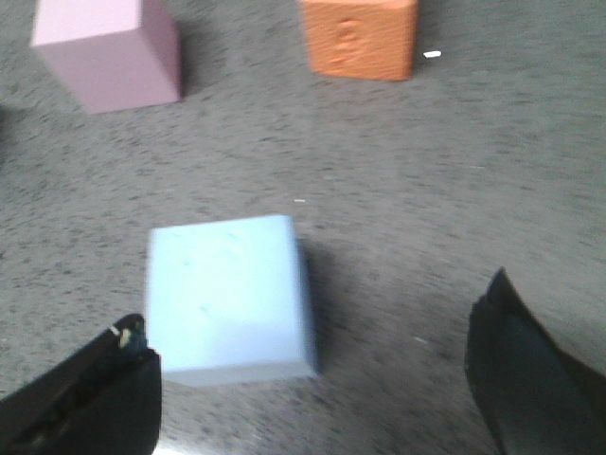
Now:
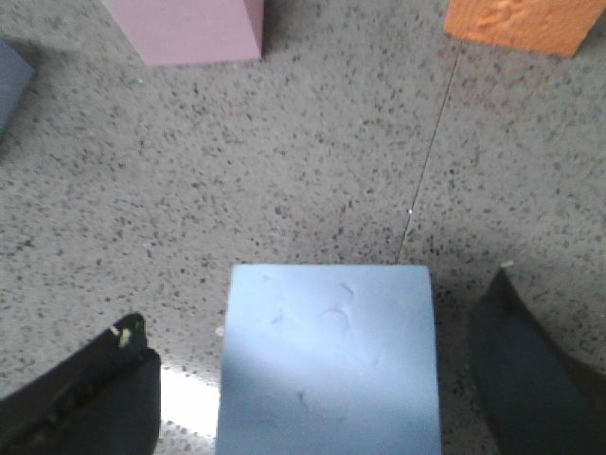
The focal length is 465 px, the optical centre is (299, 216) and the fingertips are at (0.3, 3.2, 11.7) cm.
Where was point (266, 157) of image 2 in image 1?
[187, 172]
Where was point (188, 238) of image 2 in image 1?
[130, 238]
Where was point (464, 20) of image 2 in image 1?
[321, 61]
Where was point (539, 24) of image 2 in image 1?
[373, 58]
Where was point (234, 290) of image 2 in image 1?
[155, 246]
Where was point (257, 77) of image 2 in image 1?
[177, 114]
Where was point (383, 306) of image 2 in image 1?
[258, 243]
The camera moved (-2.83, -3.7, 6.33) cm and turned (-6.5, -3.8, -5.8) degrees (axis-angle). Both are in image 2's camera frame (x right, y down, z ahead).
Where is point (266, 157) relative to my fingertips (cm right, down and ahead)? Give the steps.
Same point in image 1: (187, 172)
Lens distortion: small
Corrected for the turn = (187, 172) rotated by (6.5, 3.8, 5.8) degrees = (225, 109)
Parallax in y = 109 - 157 = -48 px
Pixels from centre = 109 - 216 = -107 px
Depth = (focal length * move down - pixels from centre * move ahead) / parallax = (465 * (-3.7) - (-107) * 6.33) / (-48) = (-1720.5 - (-677.31)) / (-48) = -1043.19 / (-48) = 21.7 cm
Right of the camera = (x - centre x) * depth / focal length = (266 - 299) * 21.7 / 465 = -1.5 cm
Down from the camera = (y - centre y) * depth / focal length = (157 - 216) * 21.7 / 465 = -2.8 cm
From the fingertips = (right, down, depth) - fingertips = (-1.5, -2.8, 21.7) - (0.3, 3.2, 11.7) = (-1.8, -6.0, 10.0) cm
Between the fingers? no
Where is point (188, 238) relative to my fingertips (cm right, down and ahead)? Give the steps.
Same point in image 1: (130, 238)
Lens distortion: small
Corrected for the turn = (130, 238) rotated by (6.5, 3.8, 5.8) degrees = (165, 170)
Parallax in y = 170 - 238 = -68 px
Pixels from centre = 170 - 216 = -46 px
Depth = (focal length * move down - pixels from centre * move ahead) / parallax = (465 * (-3.7) - (-46) * 6.33) / (-68) = (-1720.5 - (-291.18)) / (-68) = -1429.32 / (-68) = 21.0 cm
Right of the camera = (x - centre x) * depth / focal length = (188 - 299) * 21.0 / 465 = -5.0 cm
Down from the camera = (y - centre y) * depth / focal length = (238 - 216) * 21.0 / 465 = 1.0 cm
From the fingertips = (right, down, depth) - fingertips = (-5.0, 1.0, 21.0) - (0.3, 3.2, 11.7) = (-5.3, -2.2, 9.3) cm
Between the fingers? no
